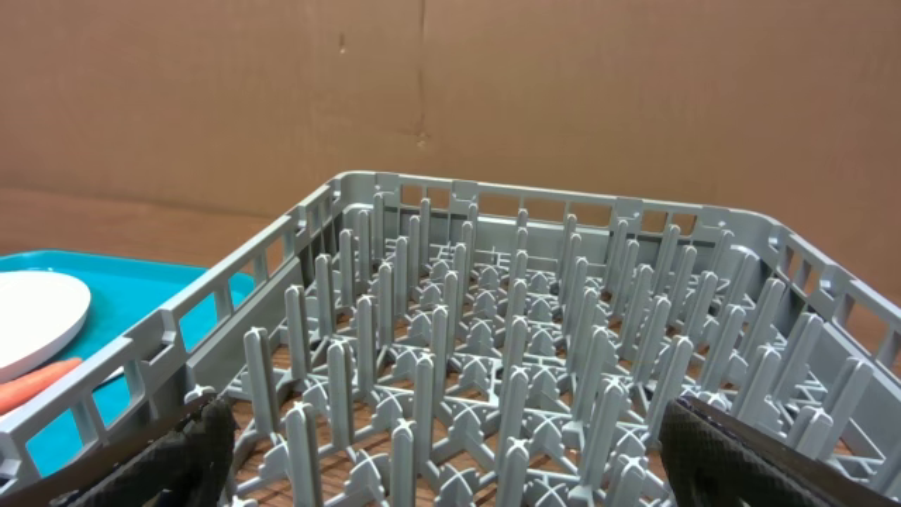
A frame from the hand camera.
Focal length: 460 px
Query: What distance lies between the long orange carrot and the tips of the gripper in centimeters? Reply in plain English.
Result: Distance from the claw tips to the long orange carrot is estimated at 37.1 cm.
